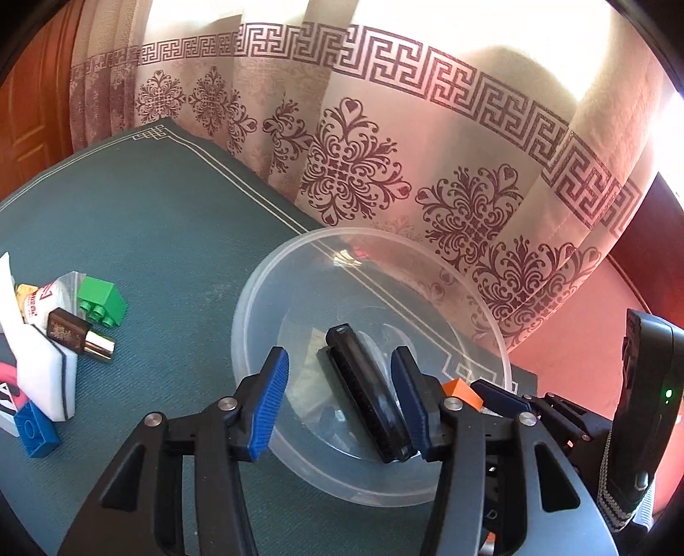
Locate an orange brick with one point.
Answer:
[462, 391]

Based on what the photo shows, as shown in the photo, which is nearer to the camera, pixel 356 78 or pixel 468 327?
pixel 356 78

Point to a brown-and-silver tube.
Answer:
[79, 340]

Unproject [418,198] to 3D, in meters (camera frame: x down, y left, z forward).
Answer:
(-0.090, -0.082, 0.249)

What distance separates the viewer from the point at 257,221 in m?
0.261

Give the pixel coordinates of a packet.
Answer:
[43, 300]

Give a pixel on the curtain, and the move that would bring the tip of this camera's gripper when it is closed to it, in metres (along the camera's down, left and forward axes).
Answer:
(385, 150), offset (-0.157, -0.043, 0.080)

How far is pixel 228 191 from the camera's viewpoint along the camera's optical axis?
27.8cm

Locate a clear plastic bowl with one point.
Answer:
[257,308]

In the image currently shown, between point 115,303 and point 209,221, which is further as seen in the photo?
point 209,221

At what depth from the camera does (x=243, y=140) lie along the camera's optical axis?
29.6 centimetres

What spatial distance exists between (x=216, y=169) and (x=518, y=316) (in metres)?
0.400

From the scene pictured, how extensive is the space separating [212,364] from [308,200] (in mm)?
200

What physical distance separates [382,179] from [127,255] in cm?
25.3

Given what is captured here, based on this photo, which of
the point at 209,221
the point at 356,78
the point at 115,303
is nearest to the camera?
the point at 115,303

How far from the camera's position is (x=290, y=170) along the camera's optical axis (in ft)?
0.964

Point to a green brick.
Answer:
[103, 302]

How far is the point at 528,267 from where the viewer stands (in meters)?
0.183

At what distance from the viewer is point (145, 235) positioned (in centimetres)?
20.2

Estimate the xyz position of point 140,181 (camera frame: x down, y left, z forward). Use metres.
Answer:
(-0.136, 0.257, 0.248)

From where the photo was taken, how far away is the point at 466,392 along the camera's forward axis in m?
0.160

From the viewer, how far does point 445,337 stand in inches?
9.31

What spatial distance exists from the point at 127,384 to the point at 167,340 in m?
0.046
